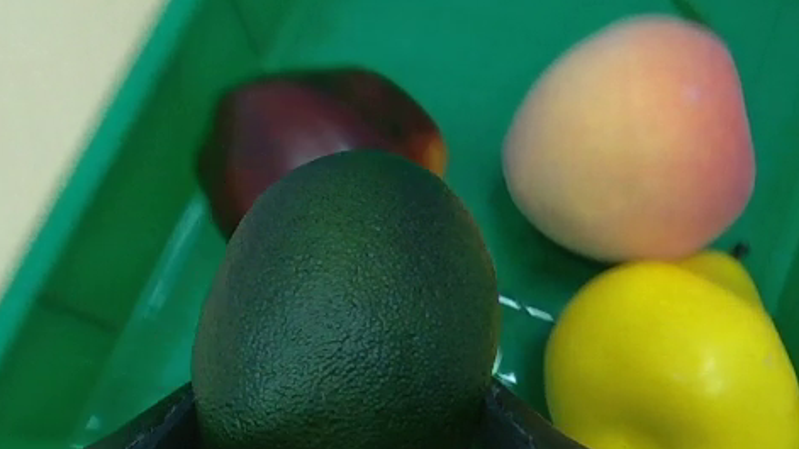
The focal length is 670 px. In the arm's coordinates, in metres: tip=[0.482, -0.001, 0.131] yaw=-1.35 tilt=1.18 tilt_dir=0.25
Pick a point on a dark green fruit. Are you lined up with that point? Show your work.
Dark green fruit: at (343, 322)
Where the gripper would land, going straight down: (341, 396)
Offset right in the picture ≈ 0.007 m
Offset up in the picture ≈ 0.000 m
Picture right, in the arm's axes = (cos(yaw), sin(yaw)) = (cos(-1.35), sin(-1.35)) = (0.219, -0.976)
Picture up, in the arm's axes = (-sin(yaw), cos(yaw)) = (0.976, 0.219)
Move = offset right * picture right + offset up * picture up = 0.007 * (0.219, -0.976) + 0.000 * (0.976, 0.219) = (0.002, -0.007) m
Goal = tip + move = (0.482, -0.001) + (0.002, -0.007) = (0.484, -0.008) m
Length of the move = sqrt(0.002^2 + (-0.007)^2) = 0.007 m
Lined up (within 0.02 m)? 0.007 < 0.02, so yes
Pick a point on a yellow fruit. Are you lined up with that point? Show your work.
Yellow fruit: at (676, 373)
Where the gripper would land, going straight down: (341, 396)
Offset right in the picture ≈ 0.082 m
Offset up in the picture ≈ 0.008 m
Picture right, in the arm's axes = (cos(yaw), sin(yaw)) = (cos(-1.35), sin(-1.35)) = (0.219, -0.976)
Picture up, in the arm's axes = (-sin(yaw), cos(yaw)) = (0.976, 0.219)
Move = offset right * picture right + offset up * picture up = 0.082 * (0.219, -0.976) + 0.008 * (0.976, 0.219) = (0.026, -0.078) m
Goal = tip + move = (0.482, -0.001) + (0.026, -0.078) = (0.508, -0.079) m
Length of the move = sqrt(0.026^2 + (-0.078)^2) = 0.082 m
Lined up (within 0.02 m)? 0.082 >= 0.02, so no
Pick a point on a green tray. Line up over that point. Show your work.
Green tray: at (379, 2)
Where the gripper would land, going straight down: (341, 396)
Offset right in the picture ≈ 0.005 m
Offset up in the picture ≈ 0.184 m
Picture right, in the arm's axes = (cos(yaw), sin(yaw)) = (cos(-1.35), sin(-1.35)) = (0.219, -0.976)
Picture up, in the arm's axes = (-sin(yaw), cos(yaw)) = (0.976, 0.219)
Move = offset right * picture right + offset up * picture up = 0.005 * (0.219, -0.976) + 0.184 * (0.976, 0.219) = (0.181, 0.035) m
Goal = tip + move = (0.482, -0.001) + (0.181, 0.035) = (0.663, 0.034) m
Length of the move = sqrt(0.181^2 + 0.035^2) = 0.184 m
Already lined up (within 0.02 m)? 0.184 >= 0.02, so no
